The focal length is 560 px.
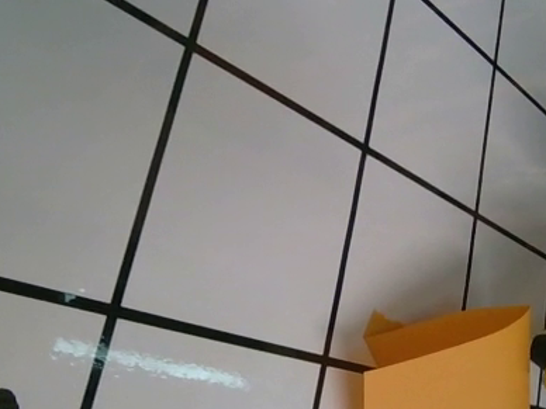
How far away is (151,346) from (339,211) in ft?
0.344

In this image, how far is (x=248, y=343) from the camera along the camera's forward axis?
215 mm

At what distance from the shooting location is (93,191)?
181 millimetres

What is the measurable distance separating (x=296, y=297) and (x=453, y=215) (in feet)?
0.404

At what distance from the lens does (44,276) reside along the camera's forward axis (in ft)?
0.556

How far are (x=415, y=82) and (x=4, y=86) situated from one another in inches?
8.02

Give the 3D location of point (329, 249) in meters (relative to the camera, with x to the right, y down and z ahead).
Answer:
(0.025, 0.020, 0.246)

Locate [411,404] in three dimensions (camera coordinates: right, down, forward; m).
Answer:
(0.061, 0.089, 0.243)

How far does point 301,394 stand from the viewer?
0.754ft

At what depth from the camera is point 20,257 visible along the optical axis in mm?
166

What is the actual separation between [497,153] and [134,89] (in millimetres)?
240

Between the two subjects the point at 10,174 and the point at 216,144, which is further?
the point at 216,144

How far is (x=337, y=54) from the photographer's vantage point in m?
0.258

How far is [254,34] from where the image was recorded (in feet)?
0.747

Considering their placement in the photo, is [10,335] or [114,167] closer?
[10,335]

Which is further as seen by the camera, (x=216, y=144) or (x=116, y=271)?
(x=216, y=144)

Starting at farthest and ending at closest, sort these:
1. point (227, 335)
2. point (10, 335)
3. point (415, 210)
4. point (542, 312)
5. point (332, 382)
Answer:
point (542, 312)
point (415, 210)
point (332, 382)
point (227, 335)
point (10, 335)

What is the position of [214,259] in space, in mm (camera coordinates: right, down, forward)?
(-22, 21, 208)

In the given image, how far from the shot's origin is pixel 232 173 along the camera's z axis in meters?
0.216

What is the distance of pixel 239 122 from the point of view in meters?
0.220

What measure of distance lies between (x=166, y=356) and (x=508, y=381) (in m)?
0.170

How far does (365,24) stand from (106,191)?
15.7 cm

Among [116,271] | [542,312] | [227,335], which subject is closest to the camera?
[116,271]
